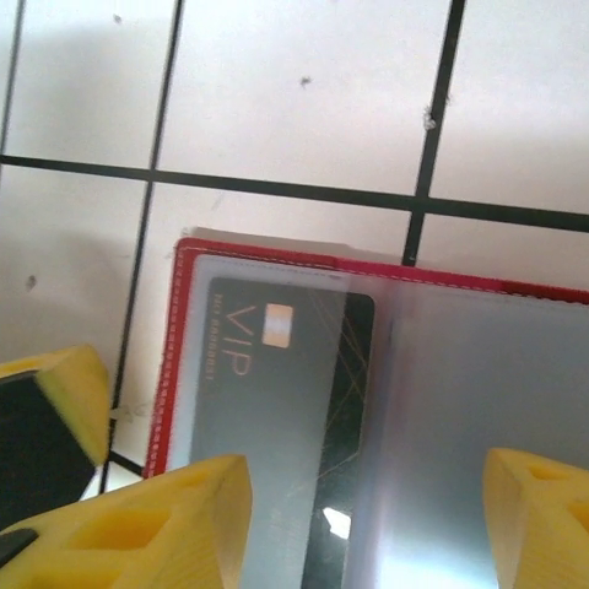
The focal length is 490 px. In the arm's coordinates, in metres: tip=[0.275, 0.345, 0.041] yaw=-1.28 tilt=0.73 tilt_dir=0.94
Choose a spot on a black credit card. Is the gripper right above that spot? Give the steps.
Black credit card: pixel (285, 346)
Where the gripper would land: (412, 453)
Error right in the picture ≈ -0.036 m
Error up in the picture ≈ 0.026 m
Picture right, in the arm's axes = (cos(yaw), sin(yaw)) = (cos(-1.28), sin(-1.28)) = (0.287, -0.958)
Picture up, in the arm's axes = (-sin(yaw), cos(yaw)) = (0.958, 0.287)
Move = error right · picture right + error up · picture up = -0.036 · (0.287, -0.958) + 0.026 · (0.958, 0.287) = (0.015, 0.042) m
New position = tip + move = (0.275, 0.345) + (0.015, 0.042) = (0.290, 0.387) m
Distance to move = √(0.015² + 0.042²) = 0.045 m
Lined up (within 0.02 m)? 0.045 ≥ 0.02, so no
